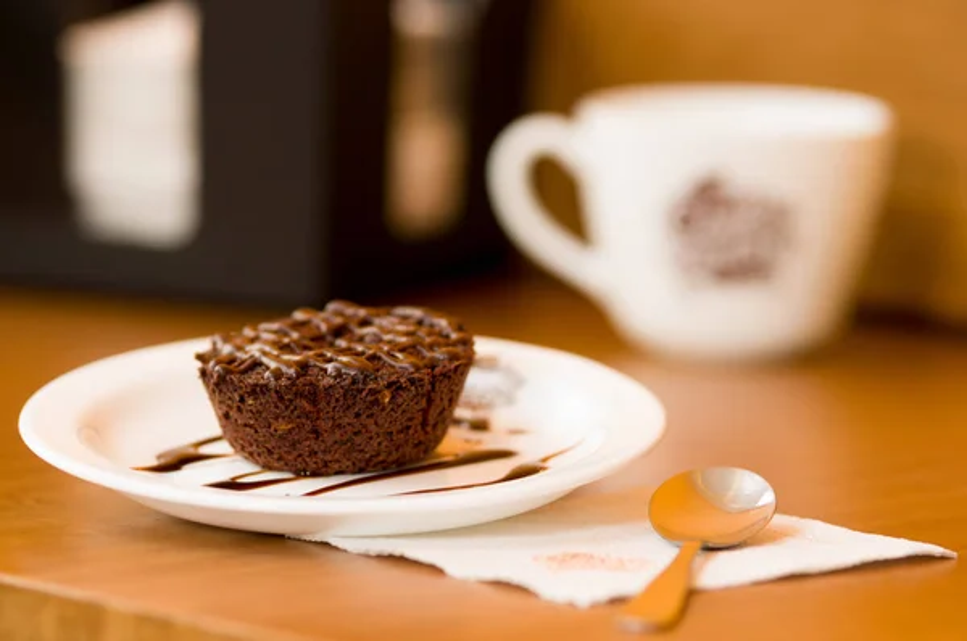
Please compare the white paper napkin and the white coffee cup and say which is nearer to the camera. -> the white paper napkin
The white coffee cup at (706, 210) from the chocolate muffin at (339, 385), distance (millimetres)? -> 174 millimetres
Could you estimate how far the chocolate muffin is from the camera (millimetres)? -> 520 millimetres
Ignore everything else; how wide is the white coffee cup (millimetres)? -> 80 millimetres
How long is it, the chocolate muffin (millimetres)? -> 60 millimetres
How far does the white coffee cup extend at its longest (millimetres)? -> 113 millimetres
